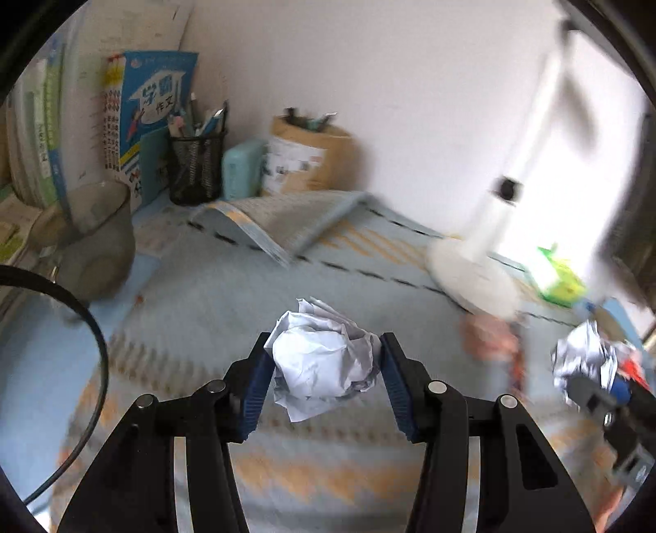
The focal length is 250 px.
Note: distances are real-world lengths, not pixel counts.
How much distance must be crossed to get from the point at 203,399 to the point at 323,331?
47 mm

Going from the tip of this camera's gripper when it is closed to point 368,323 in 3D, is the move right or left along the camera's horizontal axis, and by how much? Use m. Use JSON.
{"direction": "right", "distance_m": 0.037}

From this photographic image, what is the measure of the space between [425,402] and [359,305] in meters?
0.16

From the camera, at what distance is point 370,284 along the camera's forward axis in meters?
0.25

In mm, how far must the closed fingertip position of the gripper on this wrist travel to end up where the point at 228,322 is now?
88

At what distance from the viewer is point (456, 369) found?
0.19 m

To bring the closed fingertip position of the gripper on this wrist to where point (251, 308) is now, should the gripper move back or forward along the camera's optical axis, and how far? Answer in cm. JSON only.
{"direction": "forward", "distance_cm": 6.3}

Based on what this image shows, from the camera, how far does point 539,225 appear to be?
0.33m

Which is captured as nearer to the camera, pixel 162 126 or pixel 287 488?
pixel 287 488

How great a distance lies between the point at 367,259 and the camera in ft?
0.91

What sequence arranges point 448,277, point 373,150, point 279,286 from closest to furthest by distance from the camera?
point 279,286 → point 448,277 → point 373,150

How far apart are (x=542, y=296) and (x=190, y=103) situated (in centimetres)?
62.0

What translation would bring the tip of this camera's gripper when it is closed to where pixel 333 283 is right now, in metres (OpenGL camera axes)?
(0.008, 0.025, -0.107)

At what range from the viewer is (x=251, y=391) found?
0.07m

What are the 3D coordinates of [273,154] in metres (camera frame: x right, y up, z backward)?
(-0.056, 0.129, -0.249)

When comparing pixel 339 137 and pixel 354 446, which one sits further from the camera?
pixel 339 137

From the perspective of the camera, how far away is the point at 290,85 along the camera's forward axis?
0.840ft

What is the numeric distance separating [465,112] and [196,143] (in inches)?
13.49

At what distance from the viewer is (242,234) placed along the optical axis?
25.5cm

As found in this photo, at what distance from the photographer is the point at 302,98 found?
267 mm

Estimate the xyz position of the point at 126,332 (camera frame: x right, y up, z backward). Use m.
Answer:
(-0.150, -0.045, -0.144)

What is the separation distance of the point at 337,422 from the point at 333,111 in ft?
1.09

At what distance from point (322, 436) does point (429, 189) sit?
33.5 centimetres

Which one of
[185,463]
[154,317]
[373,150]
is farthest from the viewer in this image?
[373,150]

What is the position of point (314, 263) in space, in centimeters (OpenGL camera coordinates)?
(-1.1, 1.0, -25.3)

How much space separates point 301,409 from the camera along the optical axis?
0.10 m

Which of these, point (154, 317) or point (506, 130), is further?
point (506, 130)
